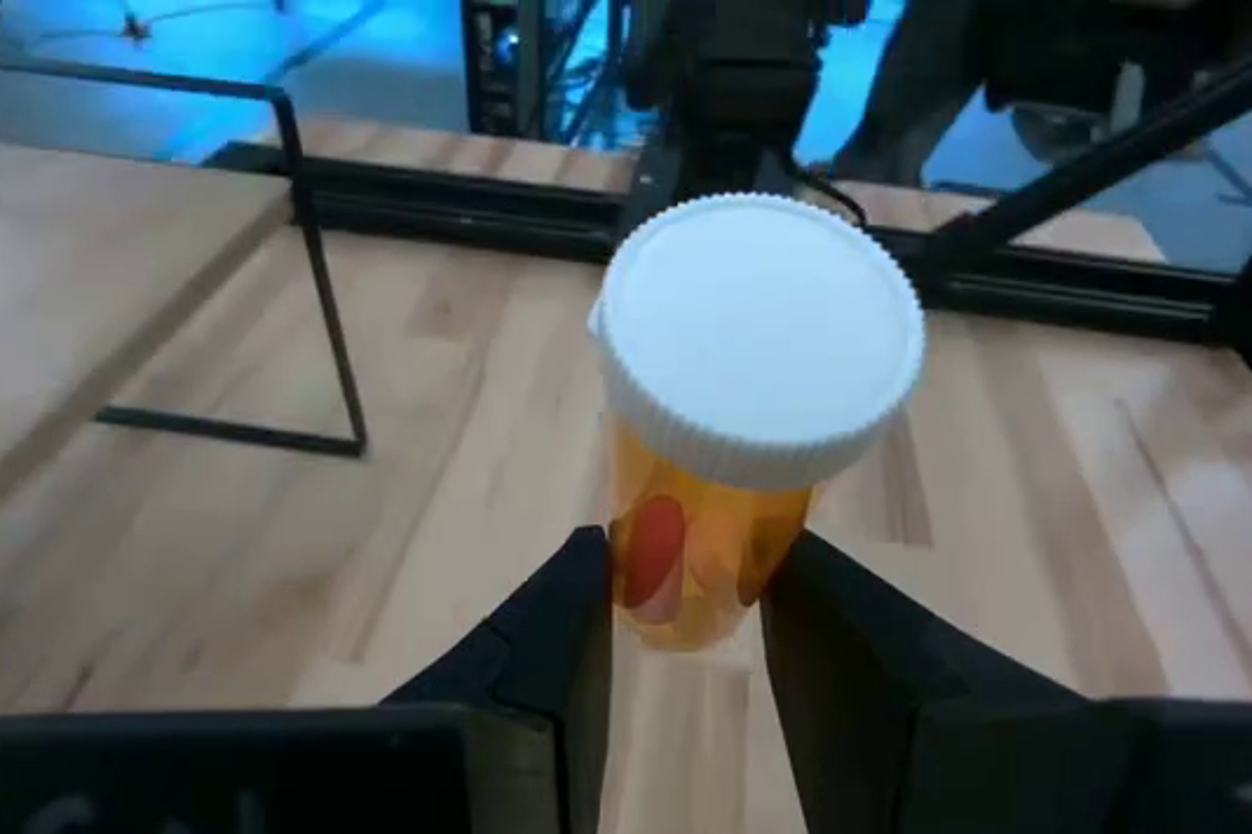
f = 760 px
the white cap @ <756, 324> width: 2.5 cm
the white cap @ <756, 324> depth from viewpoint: 5.9 cm
